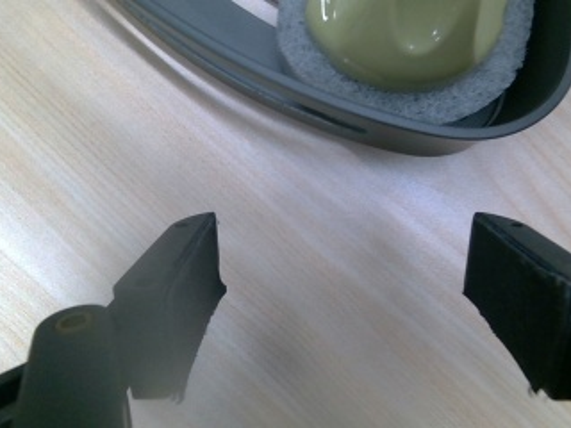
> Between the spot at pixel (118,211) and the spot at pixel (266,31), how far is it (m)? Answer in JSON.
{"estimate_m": 0.086}
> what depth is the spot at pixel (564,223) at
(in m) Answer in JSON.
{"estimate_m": 0.142}
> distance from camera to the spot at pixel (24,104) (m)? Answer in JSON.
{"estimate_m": 0.148}
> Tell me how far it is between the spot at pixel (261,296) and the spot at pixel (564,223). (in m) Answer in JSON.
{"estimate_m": 0.120}
